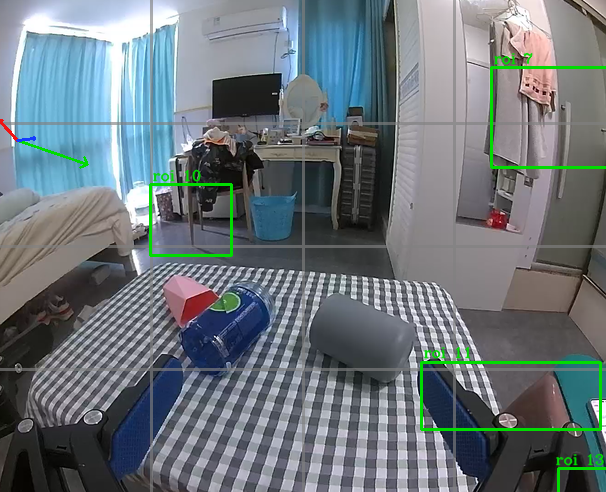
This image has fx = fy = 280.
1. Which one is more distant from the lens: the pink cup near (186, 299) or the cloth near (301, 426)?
The pink cup
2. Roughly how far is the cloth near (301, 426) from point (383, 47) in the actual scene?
Roughly 2846 mm
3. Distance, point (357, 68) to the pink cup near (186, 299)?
Roughly 2699 mm
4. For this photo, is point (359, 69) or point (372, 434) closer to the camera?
Point (372, 434)
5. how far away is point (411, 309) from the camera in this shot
Roughly 403 mm
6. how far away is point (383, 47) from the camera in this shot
Roughly 2072 mm
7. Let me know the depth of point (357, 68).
Roughly 2263 mm
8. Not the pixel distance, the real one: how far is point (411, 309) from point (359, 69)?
Roughly 2596 mm
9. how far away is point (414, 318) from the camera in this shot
Roughly 378 mm
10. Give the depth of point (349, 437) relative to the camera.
Roughly 208 mm
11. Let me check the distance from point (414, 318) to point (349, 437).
Roughly 219 mm
